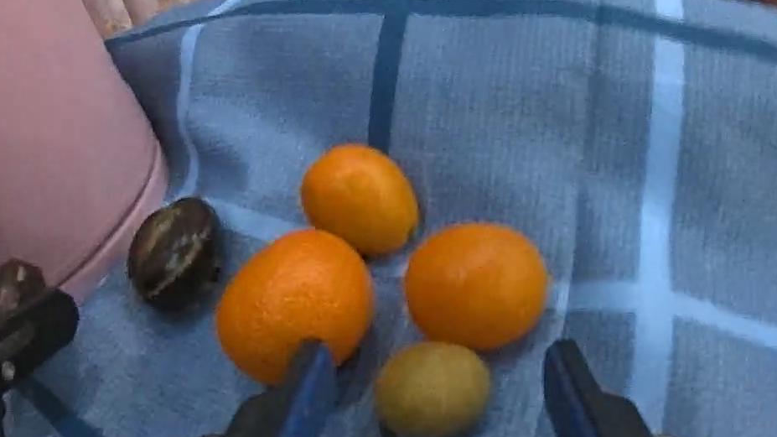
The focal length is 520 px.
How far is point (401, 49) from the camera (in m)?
0.188
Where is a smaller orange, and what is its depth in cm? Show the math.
Position in the image: (358, 196)
Opposite edges: (310, 167), (415, 228)
Apparent size = √((415 − 310)² + (228 − 167)²) = 121 px
True size ≈ 4.0 cm
Depth = focal length × true size / apparent size = 520 × 4.0 / 121 = 17.2 cm
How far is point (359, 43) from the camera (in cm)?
19.3
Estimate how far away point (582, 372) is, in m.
0.094
